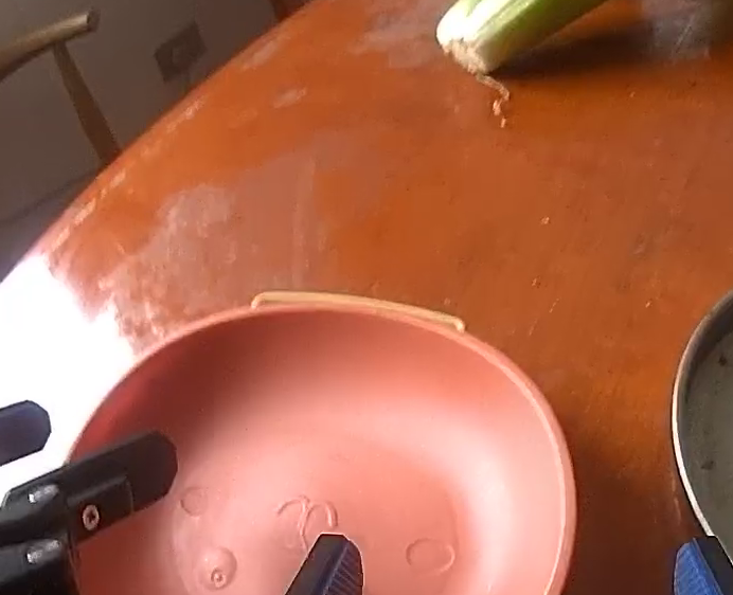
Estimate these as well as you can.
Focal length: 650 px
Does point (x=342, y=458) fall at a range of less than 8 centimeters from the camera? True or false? false
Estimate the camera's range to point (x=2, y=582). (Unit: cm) about 9.1 centimeters
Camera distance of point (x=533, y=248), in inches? about 9.5 inches
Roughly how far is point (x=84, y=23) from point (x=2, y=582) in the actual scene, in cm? about 83.8 centimeters
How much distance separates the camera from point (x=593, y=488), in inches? about 6.9 inches
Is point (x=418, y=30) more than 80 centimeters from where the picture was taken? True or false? false
